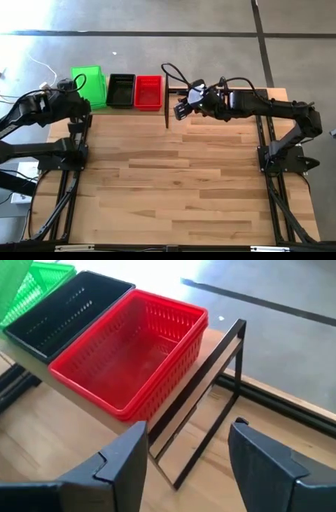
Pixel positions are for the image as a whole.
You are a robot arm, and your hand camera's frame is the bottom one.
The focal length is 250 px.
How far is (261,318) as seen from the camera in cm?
179.9

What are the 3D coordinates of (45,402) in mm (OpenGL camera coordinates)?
(-262, -36, -521)

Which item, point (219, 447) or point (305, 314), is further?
point (305, 314)

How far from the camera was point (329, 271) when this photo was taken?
1997mm

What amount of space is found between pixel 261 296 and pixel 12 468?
6.573ft

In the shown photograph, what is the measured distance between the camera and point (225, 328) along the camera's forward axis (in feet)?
5.88

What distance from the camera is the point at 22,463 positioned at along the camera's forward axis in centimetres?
44.6

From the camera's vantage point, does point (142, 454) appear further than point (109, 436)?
No

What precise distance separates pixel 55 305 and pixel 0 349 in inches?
5.46

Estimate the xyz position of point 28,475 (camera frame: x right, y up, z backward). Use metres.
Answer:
(-0.248, -0.159, -0.430)

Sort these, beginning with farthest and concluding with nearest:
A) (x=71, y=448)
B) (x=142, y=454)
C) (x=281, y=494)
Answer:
(x=71, y=448) > (x=142, y=454) > (x=281, y=494)

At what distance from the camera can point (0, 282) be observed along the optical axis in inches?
14.11

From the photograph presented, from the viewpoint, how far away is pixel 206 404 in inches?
18.00

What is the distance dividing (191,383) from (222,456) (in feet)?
0.60

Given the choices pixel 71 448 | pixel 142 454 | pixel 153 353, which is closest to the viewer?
pixel 142 454

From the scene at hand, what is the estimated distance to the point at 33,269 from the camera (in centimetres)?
44.8

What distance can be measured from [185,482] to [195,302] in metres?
1.86

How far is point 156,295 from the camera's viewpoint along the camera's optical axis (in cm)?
30.6

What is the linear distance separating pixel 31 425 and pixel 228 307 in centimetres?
176.5

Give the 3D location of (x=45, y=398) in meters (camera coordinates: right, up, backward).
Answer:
(-0.266, -0.026, -0.530)

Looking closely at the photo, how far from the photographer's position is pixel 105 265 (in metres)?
2.67

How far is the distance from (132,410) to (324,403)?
4.722 ft

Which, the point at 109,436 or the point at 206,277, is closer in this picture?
the point at 109,436
